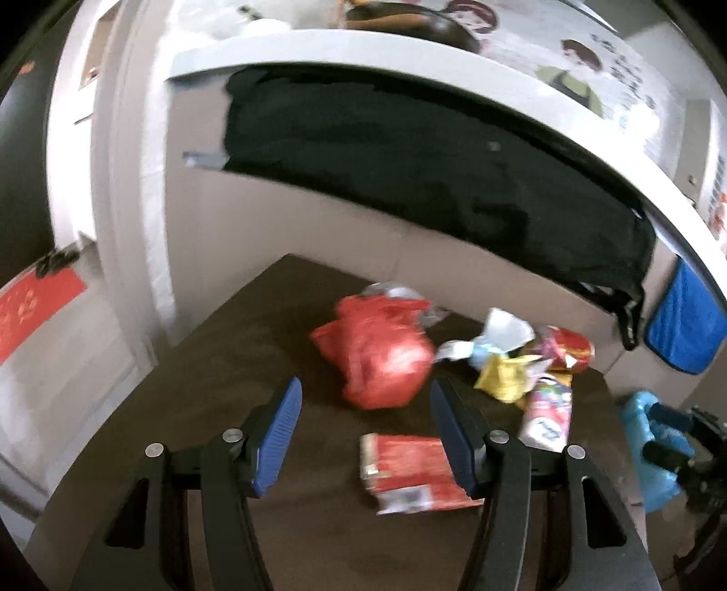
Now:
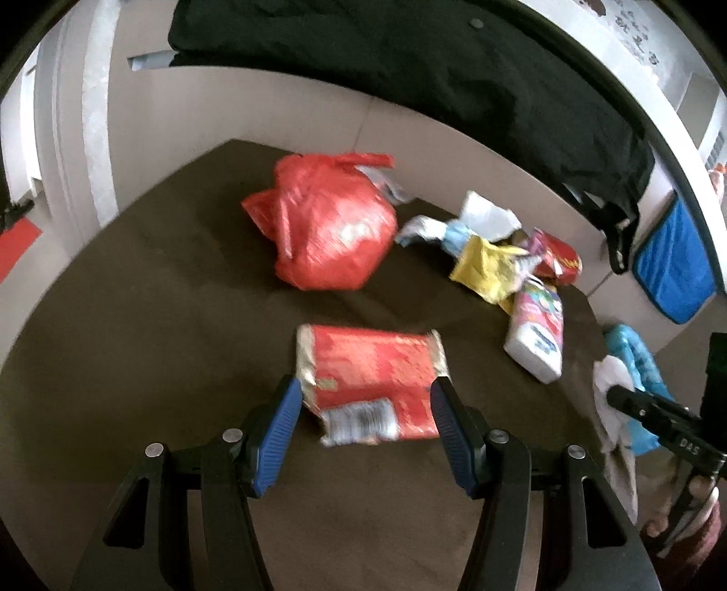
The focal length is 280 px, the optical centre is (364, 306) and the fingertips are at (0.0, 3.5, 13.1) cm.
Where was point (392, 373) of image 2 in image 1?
[431, 466]
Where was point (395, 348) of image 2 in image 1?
[434, 449]
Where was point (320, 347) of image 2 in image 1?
[378, 450]
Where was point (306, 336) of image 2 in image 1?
[368, 442]
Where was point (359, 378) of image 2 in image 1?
[407, 470]
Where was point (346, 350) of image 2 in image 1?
[398, 451]
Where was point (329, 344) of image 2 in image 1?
[385, 447]
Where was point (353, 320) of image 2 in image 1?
[403, 430]
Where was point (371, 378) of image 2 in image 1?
[416, 470]
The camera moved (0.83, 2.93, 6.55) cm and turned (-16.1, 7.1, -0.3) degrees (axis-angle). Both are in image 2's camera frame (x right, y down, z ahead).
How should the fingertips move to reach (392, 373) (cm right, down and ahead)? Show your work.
Match in image 1: (431, 466)
Lens distortion: too large to triangulate
Depth ≈ 14.6 cm
Right of the camera = (x − centre x) × depth ÷ focal length = (392 − 364) × 14.6 ÷ 280 = 1.5 cm
Down from the camera = (y − centre y) × depth ÷ focal length = (373 − 306) × 14.6 ÷ 280 = 3.5 cm
Offset = (right, down, depth) − fingertips = (1.5, 3.5, 14.6) − (0.0, 3.5, 13.1) = (1.5, 0.0, 1.5) cm
Between the fingers? maybe
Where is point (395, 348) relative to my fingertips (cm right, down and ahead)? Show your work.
Match in image 1: (434, 449)
Lens distortion: too large to triangulate
Depth ≈ 15.8 cm
Right of the camera = (x − centre x) × depth ÷ focal length = (395 − 364) × 15.8 ÷ 280 = 1.7 cm
Down from the camera = (y − centre y) × depth ÷ focal length = (348 − 306) × 15.8 ÷ 280 = 2.4 cm
Offset = (right, down, depth) − fingertips = (1.7, 2.4, 15.8) − (0.0, 3.5, 13.1) = (1.7, -1.1, 2.7) cm
Between the fingers? no
